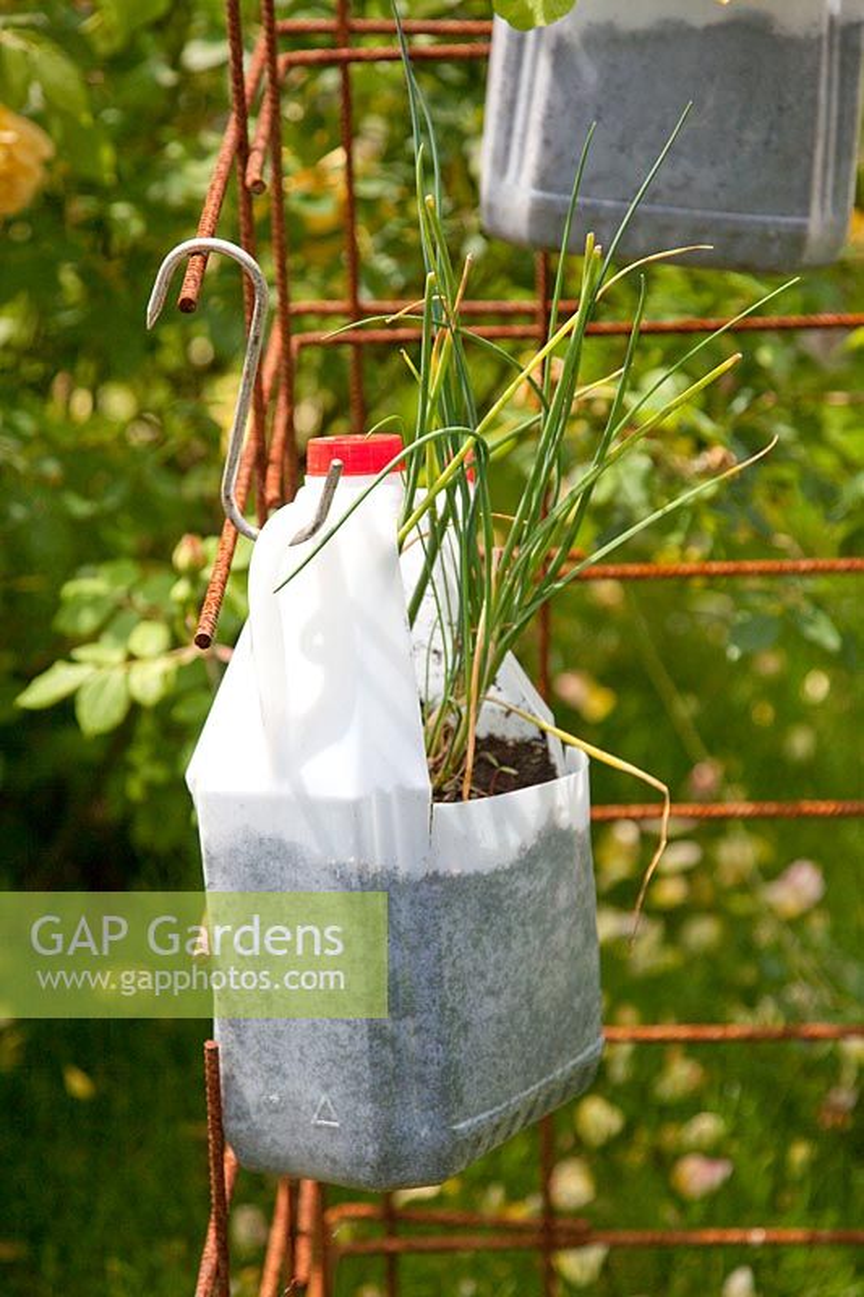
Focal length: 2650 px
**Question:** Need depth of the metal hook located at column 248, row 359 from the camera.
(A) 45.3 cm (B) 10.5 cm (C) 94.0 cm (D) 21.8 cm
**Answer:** C

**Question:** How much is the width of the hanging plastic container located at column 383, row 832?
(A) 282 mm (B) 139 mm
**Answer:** B

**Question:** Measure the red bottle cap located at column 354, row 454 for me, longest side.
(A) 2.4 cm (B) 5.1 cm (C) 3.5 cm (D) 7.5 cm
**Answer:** C

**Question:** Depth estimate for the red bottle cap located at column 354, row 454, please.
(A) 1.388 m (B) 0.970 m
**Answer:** B

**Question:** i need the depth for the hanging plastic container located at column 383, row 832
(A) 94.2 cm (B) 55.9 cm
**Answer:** A

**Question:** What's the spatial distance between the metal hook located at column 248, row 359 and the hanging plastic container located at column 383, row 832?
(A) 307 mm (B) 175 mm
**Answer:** B

